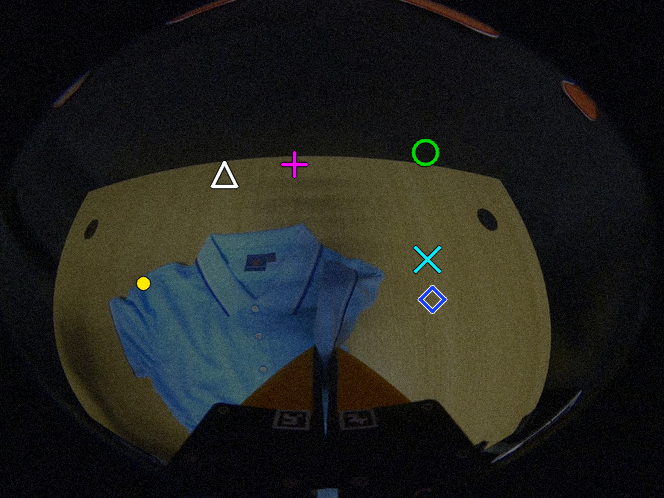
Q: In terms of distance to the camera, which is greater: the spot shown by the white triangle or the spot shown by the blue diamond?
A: spot shown by the white triangle
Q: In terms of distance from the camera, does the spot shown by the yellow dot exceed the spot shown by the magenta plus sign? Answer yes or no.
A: No.
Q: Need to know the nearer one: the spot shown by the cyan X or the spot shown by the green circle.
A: spot shown by the cyan X
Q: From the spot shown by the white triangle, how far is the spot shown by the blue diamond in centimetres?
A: 42.8
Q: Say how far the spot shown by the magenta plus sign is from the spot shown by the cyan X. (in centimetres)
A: 29.8
